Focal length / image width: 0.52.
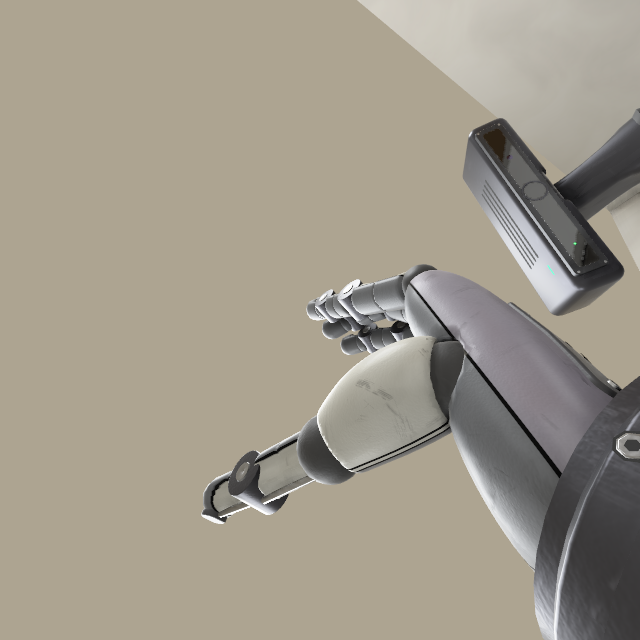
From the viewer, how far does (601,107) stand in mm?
1723

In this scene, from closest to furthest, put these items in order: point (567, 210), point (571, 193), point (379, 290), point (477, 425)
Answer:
point (477, 425), point (379, 290), point (567, 210), point (571, 193)

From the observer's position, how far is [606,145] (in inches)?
13.27

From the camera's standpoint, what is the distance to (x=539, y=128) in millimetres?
1857

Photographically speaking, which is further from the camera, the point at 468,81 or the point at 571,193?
the point at 468,81

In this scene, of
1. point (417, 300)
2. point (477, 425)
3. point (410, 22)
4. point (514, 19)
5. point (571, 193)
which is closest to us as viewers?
point (477, 425)

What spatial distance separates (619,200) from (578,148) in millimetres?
413

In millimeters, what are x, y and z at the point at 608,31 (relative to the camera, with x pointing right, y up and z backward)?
(1279, 1279, -1540)

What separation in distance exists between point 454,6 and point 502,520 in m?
2.258

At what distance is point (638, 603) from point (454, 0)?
227.2cm

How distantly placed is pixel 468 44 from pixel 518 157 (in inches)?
73.78

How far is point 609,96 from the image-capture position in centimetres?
168.6

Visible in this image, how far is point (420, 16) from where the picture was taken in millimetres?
1691

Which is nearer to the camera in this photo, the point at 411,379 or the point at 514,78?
the point at 411,379

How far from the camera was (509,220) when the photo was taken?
0.378 m

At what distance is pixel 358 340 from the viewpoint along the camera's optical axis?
18.6 centimetres

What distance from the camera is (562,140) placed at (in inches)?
73.36

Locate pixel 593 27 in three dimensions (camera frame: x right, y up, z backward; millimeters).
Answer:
(1217, 1301, -1545)

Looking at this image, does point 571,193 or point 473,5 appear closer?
point 571,193

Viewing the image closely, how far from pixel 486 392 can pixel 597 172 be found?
1.306 ft

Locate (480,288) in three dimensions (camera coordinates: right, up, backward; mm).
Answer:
(44, 9, -96)

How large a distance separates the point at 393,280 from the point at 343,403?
0.058m

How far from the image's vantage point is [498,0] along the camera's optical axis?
1575 mm
